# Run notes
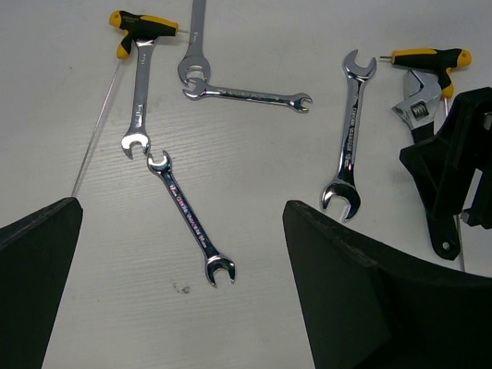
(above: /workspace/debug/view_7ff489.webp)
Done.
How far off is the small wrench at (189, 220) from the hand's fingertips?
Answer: 20.7 cm.
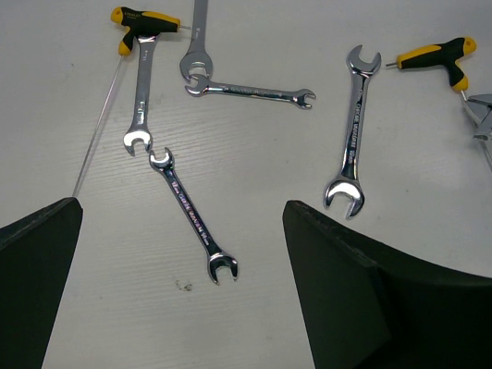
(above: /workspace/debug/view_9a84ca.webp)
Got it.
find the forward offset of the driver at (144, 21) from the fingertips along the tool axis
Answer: 28.0 cm.
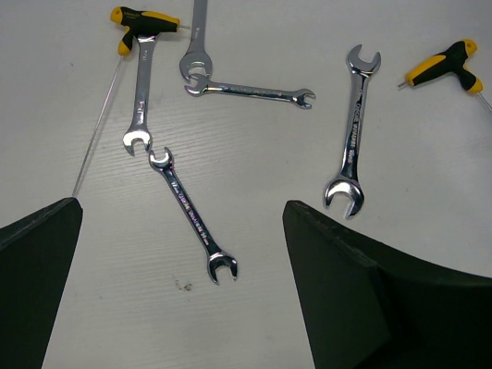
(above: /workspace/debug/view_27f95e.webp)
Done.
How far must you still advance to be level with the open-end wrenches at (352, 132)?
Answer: 17.5 cm.
